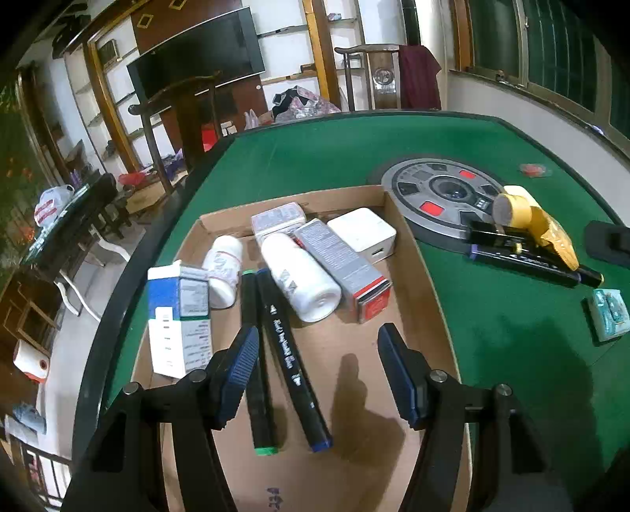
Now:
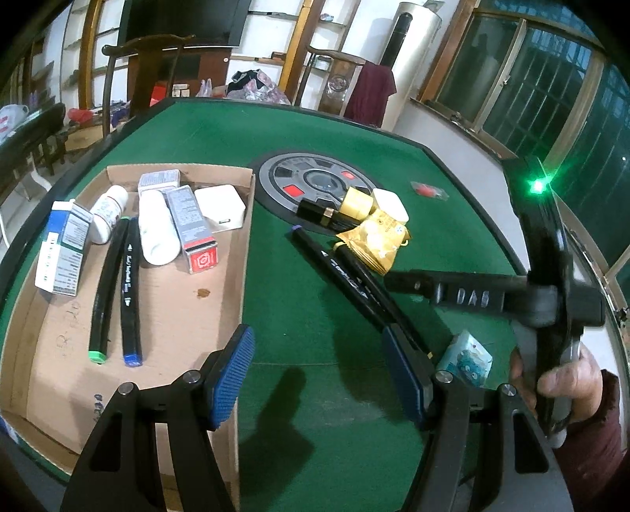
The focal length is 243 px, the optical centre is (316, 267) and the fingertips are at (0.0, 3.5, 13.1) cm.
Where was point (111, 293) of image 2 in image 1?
[264, 367]
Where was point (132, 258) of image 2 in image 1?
[282, 322]
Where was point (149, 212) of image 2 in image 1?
[280, 260]
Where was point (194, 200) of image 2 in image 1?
[334, 235]
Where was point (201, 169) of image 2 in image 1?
[320, 197]
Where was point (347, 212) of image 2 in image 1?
[516, 224]
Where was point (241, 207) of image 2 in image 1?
[391, 232]
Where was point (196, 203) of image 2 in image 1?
[338, 237]
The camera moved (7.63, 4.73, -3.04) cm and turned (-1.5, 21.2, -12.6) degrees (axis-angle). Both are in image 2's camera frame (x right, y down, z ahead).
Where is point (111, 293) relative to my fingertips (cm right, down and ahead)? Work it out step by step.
In image 1: (264, 367)
Lens distortion: too large to triangulate
Estimated depth ≈ 14.2 cm
Right of the camera ≈ -16.4 cm
Down from the camera ≈ 2.1 cm
Offset = (right, down, depth) - fingertips = (-16.4, 2.1, 14.2) - (0.0, 3.5, 13.1) = (-16.4, -1.4, 1.1) cm
Between the fingers? no
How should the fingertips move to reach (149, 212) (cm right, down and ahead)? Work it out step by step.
In image 1: (280, 260)
Lens distortion: too large to triangulate
Estimated depth ≈ 17.6 cm
Right of the camera ≈ -15.0 cm
Down from the camera ≈ -4.9 cm
Offset = (right, down, depth) - fingertips = (-15.0, -4.9, 17.6) - (0.0, 3.5, 13.1) = (-15.0, -8.4, 4.5) cm
Between the fingers? no
